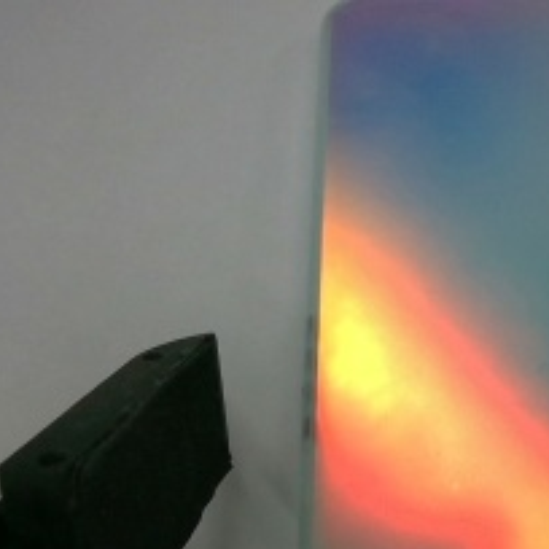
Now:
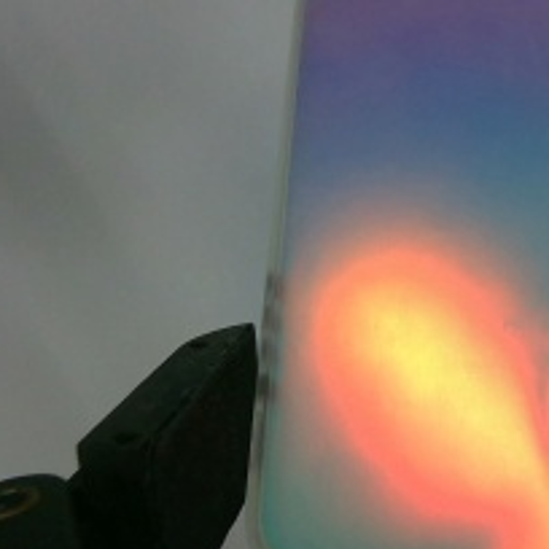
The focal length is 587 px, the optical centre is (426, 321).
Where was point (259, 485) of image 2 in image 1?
moved
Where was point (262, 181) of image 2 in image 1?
[175, 126]
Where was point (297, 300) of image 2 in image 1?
moved
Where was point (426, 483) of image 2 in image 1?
moved
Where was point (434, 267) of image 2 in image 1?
moved
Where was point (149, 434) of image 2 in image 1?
on the gripper
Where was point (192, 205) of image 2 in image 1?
[67, 173]
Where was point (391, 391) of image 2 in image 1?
moved
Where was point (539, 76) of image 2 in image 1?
out of view
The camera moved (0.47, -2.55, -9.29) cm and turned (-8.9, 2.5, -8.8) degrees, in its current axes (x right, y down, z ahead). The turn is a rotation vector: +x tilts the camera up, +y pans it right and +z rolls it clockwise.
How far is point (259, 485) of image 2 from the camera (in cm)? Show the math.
In image 1: it moved, so can't triangulate
Estimated depth ≈ 8.0 cm
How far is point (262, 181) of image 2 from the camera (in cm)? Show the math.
In image 1: (175, 126)
Lens distortion: small
Without the rotation = (175, 126) rotated by (8.9, -2.5, 8.8) degrees = (168, -29)
Shift in y = -29 - 181 = -210 px
Pixels from centre = -29 - 321 = -350 px
Depth = (focal length × move down - pixels from centre × move ahead) / shift = (587 × (-2.55) - (-350) × (-9.29)) / (-210) = (-1496.85 - 3251.5) / (-210) = -4748.35 / (-210) = 22.6 cm
